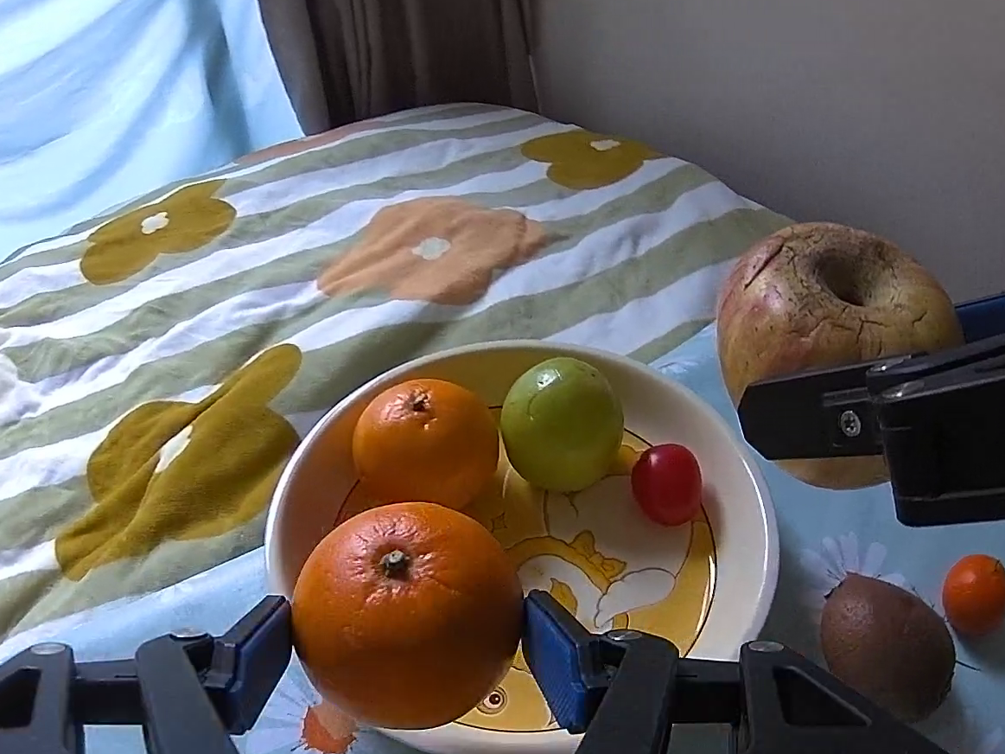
Width of the green fruit seen at (562, 422) please. (Unit: inches) Format: JSON
Answer: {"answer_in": 2.1}
Which is closest to the camera between the kiwi and the bowl? Format: JSON
Answer: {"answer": "kiwi"}
the depth at the small red fruit seen at (667, 484) (inches)? Format: JSON
Answer: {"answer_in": 9.7}
